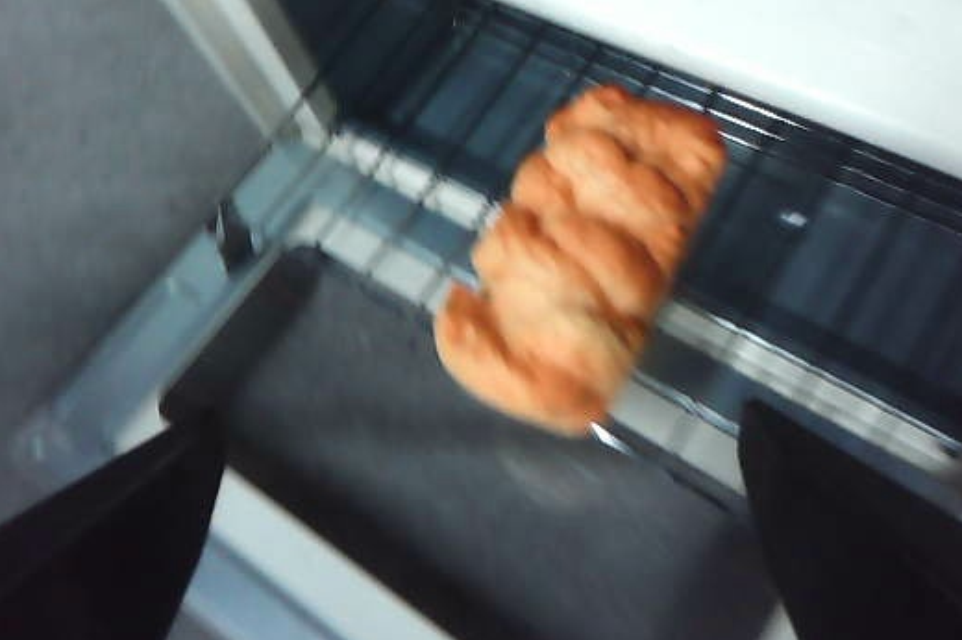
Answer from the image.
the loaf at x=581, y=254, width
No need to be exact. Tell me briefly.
5 cm or so.
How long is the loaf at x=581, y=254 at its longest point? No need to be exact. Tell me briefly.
I'd guess 10 cm.
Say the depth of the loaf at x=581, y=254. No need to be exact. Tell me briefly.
22 cm or so.
